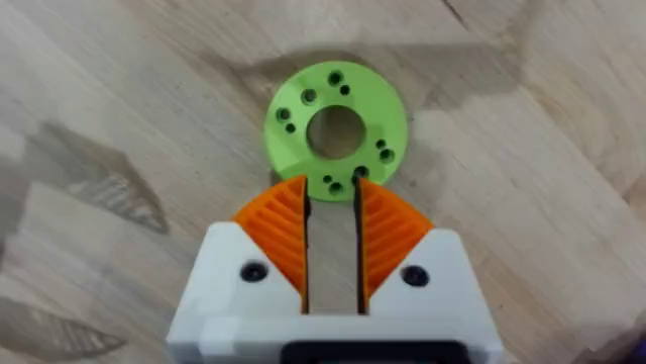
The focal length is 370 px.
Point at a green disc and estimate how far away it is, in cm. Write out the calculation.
Position in the image: (333, 84)
Opposite edges: (271, 162), (399, 98)
Span in pixels = √((399 - 271)² + (162 - 98)²) = 143 px
Real span ≈ 8.8 cm
Depth = focal length · real span / span in pixels = 370 · 8.8 / 143 = 22.8 cm
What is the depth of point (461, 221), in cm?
26.9
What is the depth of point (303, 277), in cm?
13.8
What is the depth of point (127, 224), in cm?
25.9
